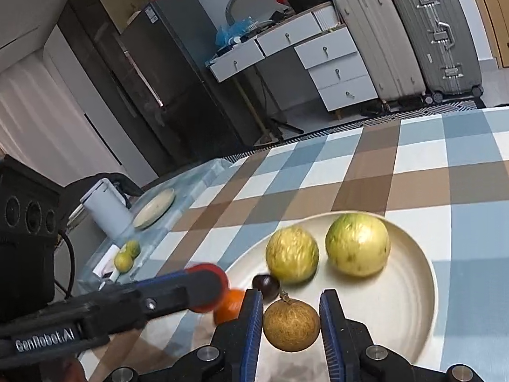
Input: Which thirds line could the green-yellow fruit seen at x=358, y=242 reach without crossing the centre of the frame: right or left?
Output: Right
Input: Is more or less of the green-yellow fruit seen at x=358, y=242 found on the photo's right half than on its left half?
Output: More
